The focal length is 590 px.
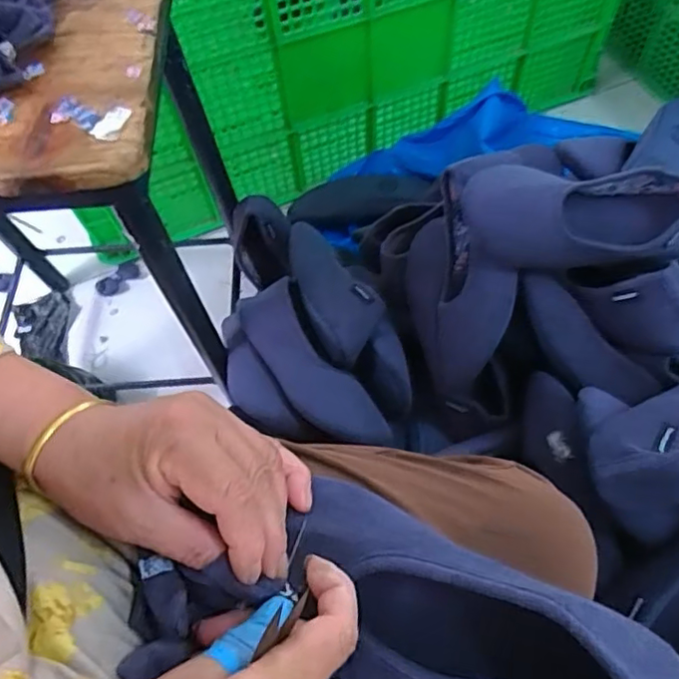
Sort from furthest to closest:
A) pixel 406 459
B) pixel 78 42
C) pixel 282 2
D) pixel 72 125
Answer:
pixel 282 2, pixel 78 42, pixel 72 125, pixel 406 459

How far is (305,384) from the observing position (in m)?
0.65

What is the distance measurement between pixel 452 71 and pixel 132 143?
70.6cm

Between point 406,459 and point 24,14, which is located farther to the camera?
point 24,14

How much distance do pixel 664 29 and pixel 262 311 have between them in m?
1.02

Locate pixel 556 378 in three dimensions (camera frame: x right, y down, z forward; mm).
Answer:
(216, 39, 564)

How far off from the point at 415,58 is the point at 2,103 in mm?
666

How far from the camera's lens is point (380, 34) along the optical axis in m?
0.88

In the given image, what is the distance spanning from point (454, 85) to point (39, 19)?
71.8 centimetres

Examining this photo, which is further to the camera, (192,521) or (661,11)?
(661,11)

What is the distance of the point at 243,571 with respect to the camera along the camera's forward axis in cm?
27.8

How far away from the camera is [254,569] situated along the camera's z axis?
281 mm

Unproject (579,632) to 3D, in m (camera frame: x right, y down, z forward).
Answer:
(0.102, 0.124, 0.240)

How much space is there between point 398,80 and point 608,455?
74.7cm

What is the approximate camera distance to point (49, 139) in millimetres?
436

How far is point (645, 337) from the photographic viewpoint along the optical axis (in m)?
0.54

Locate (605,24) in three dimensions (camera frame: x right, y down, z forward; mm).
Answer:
(488, -574, 1039)

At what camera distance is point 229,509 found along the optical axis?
26.7 centimetres

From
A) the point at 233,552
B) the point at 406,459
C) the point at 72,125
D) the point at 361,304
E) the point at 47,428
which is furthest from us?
the point at 361,304

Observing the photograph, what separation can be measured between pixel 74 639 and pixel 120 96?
1.232 feet

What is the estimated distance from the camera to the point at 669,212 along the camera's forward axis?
579 mm

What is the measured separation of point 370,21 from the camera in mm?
853

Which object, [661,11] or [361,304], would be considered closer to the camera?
[361,304]
